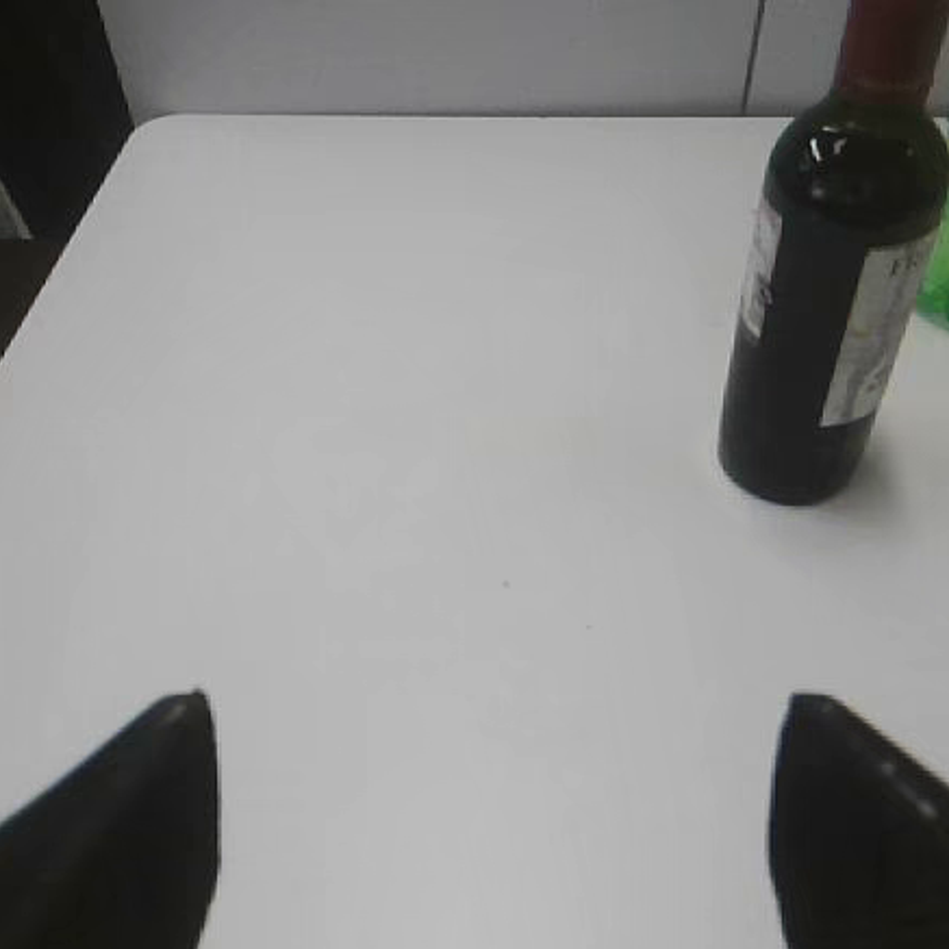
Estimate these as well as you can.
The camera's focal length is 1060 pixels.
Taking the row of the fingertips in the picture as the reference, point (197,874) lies below it.
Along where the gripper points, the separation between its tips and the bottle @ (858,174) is 0.24 meters.
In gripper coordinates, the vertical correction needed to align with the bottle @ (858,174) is 0.05 meters up.
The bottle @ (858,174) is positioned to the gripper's right.
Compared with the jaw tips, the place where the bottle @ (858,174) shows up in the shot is higher.
